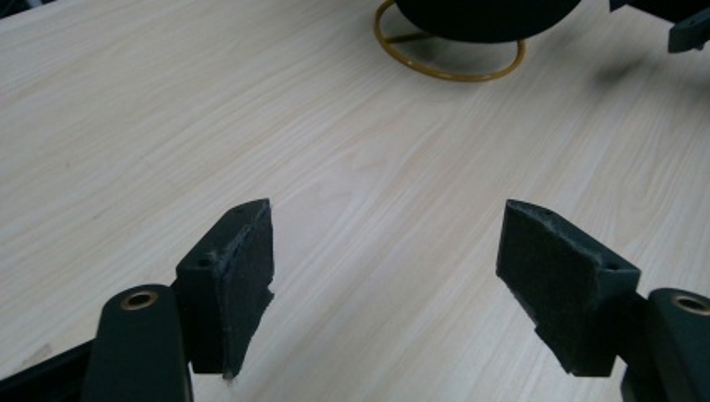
Q1. I need to know which is nearer the camera, pixel [563, 292] or pixel [362, 369].
A1. I'd say pixel [563, 292].

Q2. From where the camera stands, is pixel [178, 315] or pixel [128, 129] closer?
A2. Pixel [178, 315] is closer.

Q3. Check the photo: how much farther is pixel [275, 22] than pixel [345, 141] in meters?
A3. Roughly 0.084 m farther from the camera.

Q4. does the camera sit more than 0.2 m from pixel [359, 206]
Answer yes or no.
A4. Yes.

